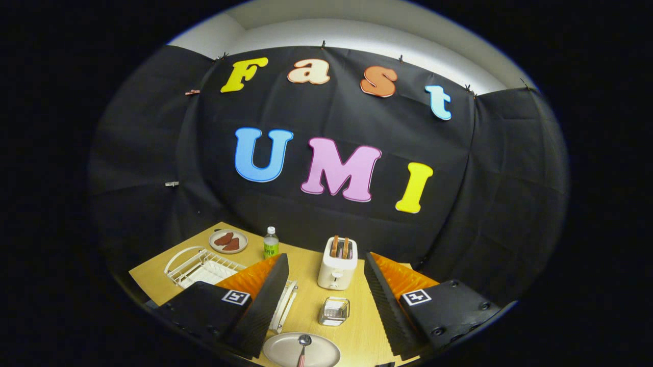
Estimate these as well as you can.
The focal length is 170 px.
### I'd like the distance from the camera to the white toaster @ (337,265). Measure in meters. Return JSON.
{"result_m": 0.487}

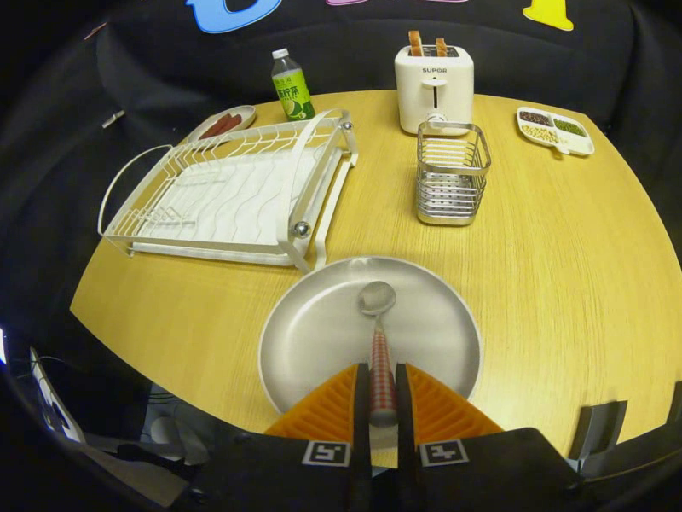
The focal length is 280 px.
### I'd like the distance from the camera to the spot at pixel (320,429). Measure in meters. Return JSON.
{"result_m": 0.081}

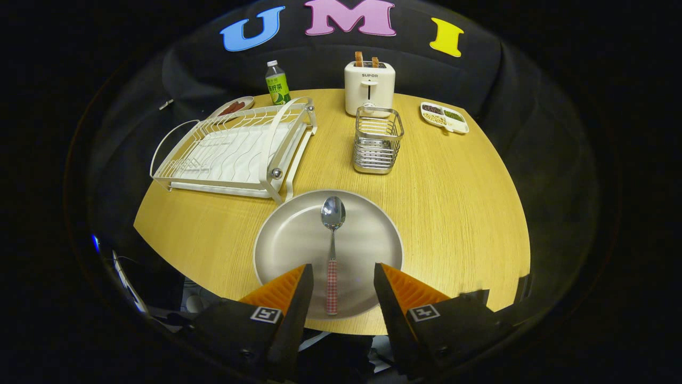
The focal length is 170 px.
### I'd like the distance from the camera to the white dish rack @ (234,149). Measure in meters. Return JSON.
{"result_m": 0.348}

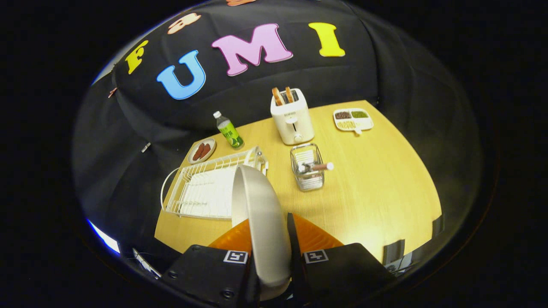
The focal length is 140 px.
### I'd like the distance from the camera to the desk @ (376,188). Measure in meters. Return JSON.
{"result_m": 0.288}

